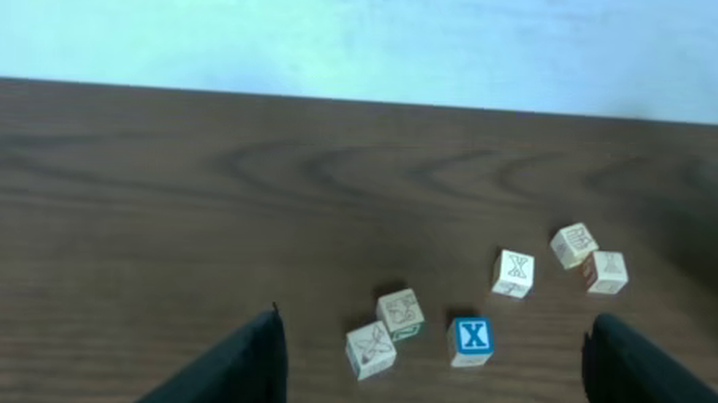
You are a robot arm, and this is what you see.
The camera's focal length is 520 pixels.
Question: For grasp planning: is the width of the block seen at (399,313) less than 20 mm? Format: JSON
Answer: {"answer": false}

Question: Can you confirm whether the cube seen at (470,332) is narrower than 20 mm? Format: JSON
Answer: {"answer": false}

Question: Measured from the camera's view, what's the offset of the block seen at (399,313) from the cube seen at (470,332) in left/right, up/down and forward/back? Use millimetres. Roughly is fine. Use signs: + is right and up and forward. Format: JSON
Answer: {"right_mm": -58, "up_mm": 16, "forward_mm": -3}

